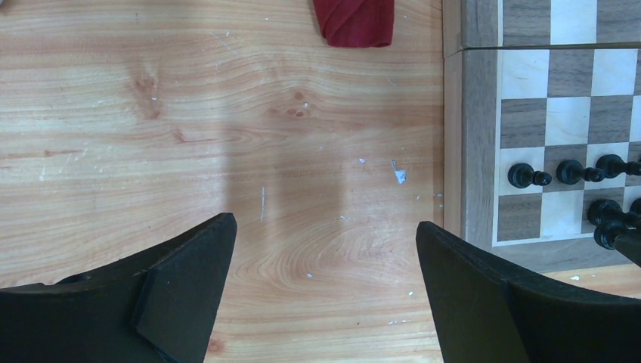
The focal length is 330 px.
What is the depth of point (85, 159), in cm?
19.6
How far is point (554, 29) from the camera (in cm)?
19.4
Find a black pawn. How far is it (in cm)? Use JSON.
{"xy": [524, 178], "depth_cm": 19.5}
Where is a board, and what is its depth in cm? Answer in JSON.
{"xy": [557, 113], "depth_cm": 20.1}
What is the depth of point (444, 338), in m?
0.11
